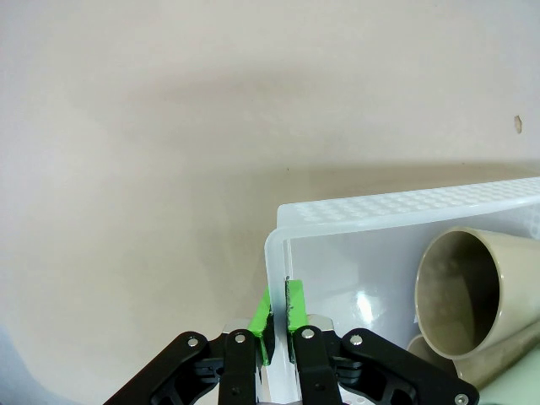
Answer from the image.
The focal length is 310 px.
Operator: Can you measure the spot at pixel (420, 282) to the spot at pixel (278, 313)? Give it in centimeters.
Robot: 13.3 cm.
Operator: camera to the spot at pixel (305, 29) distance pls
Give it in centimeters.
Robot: 18.0 cm.
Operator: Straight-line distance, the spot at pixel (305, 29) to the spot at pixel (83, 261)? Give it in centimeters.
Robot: 26.1 cm.
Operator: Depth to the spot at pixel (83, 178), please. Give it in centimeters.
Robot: 21.5 cm.
